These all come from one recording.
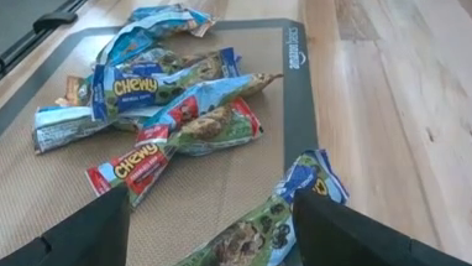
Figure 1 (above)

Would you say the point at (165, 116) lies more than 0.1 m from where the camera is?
yes

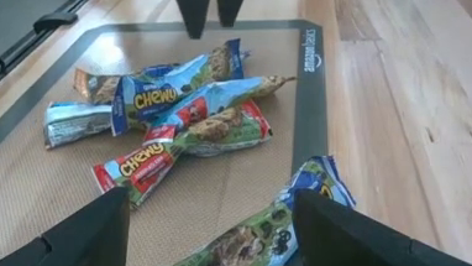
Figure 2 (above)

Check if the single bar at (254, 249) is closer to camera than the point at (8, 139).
yes

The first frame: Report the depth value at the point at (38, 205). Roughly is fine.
approx. 0.26 m

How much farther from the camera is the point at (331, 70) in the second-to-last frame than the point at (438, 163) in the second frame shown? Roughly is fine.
0.10 m

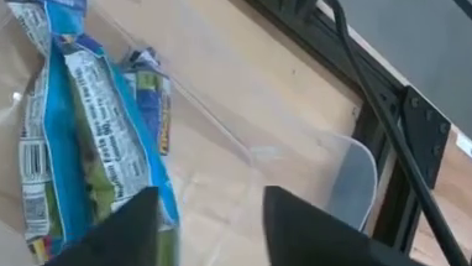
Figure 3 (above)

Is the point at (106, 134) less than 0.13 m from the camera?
no

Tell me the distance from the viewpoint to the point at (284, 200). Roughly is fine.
approx. 0.10 m

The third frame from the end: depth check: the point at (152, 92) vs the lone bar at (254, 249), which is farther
the point at (152, 92)

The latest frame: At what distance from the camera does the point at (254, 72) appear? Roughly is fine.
approx. 0.27 m

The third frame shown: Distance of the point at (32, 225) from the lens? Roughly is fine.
approx. 0.17 m

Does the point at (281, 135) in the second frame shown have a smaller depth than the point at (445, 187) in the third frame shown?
yes

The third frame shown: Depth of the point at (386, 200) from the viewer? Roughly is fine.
approx. 0.34 m

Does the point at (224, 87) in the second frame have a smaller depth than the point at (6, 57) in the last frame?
no

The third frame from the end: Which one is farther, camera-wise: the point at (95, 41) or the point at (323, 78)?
the point at (95, 41)

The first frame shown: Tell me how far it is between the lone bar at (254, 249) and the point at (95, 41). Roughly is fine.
approx. 0.37 m

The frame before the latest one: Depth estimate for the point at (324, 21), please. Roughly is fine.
approx. 0.48 m

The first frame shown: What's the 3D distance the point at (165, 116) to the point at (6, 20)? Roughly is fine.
approx. 0.44 m

